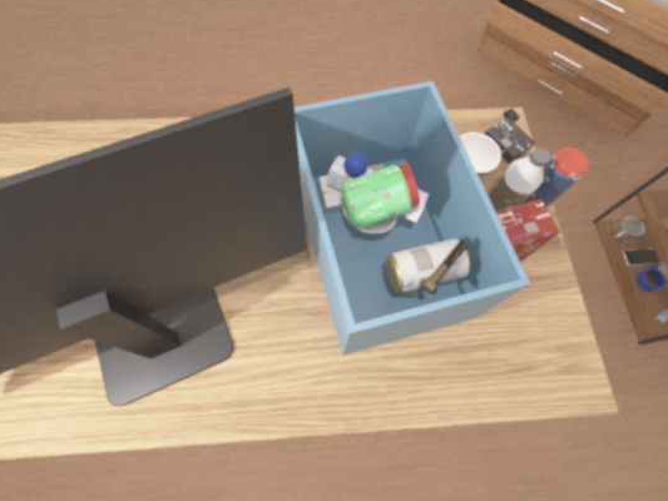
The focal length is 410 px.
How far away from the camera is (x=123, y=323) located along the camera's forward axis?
53.6cm

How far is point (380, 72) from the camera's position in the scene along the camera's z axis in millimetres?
2149

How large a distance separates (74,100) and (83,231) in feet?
6.880

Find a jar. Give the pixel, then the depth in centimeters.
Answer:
(559, 175), 74.3 centimeters

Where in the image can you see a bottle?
(519, 180)

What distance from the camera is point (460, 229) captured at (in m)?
0.717

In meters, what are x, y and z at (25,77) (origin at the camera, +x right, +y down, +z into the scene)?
(-1.580, -0.892, 2.075)

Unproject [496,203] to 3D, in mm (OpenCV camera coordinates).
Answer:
(324, -94, 805)

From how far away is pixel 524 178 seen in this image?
2.347ft

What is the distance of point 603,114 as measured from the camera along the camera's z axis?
2004 millimetres

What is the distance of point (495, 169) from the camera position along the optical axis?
2.935 feet

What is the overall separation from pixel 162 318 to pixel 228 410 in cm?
20.2

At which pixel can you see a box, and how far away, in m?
(510,139), 0.891 m

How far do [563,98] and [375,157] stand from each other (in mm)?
1750

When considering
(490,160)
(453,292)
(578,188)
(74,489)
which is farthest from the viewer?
(578,188)

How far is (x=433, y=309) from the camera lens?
0.550m

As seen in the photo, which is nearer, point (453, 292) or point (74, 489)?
point (453, 292)

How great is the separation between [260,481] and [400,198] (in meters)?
1.239

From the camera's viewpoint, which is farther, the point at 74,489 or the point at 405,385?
the point at 74,489

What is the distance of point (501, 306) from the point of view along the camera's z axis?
0.784 m

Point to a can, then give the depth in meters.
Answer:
[424, 266], 0.635 meters
